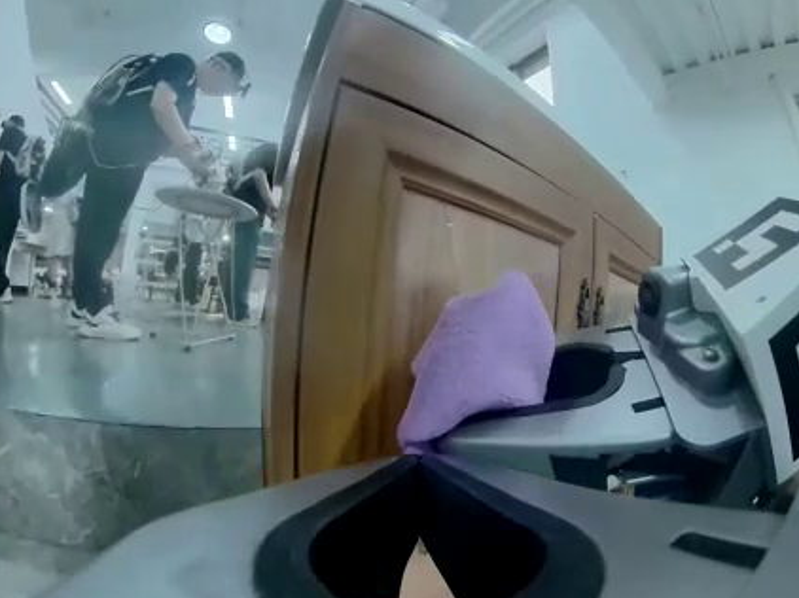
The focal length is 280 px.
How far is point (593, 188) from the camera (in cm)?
27.2
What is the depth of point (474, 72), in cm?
18.1
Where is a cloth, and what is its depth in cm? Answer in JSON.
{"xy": [474, 366], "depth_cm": 12.3}
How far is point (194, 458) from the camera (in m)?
0.411
